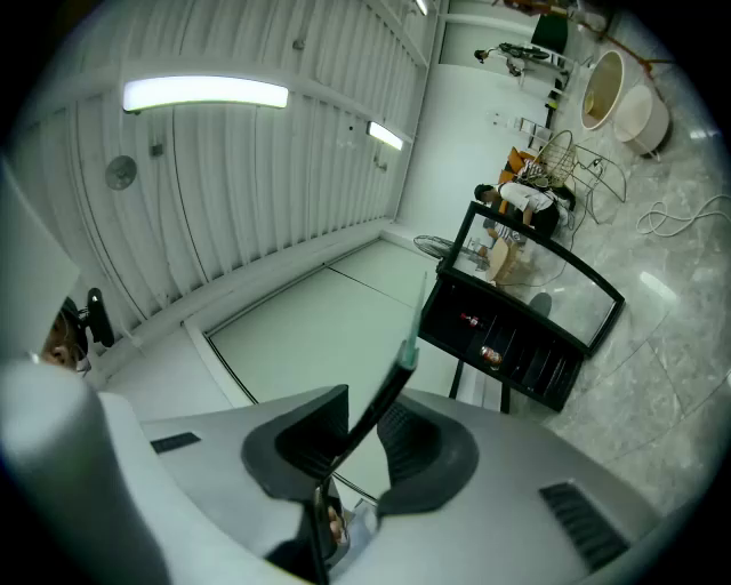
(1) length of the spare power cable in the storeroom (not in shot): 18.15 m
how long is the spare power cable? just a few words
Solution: 18.15 m
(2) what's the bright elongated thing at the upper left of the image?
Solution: a ceiling light
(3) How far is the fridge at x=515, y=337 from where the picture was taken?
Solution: 0.71m or so.
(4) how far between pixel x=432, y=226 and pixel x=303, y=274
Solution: Straight line: 2.81m.
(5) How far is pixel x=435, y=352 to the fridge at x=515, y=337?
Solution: Just about 0.88m.
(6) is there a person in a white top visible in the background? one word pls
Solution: Yes
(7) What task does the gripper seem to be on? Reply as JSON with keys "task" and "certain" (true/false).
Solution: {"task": "moving items into or out of the open black glass-door unit", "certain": false}
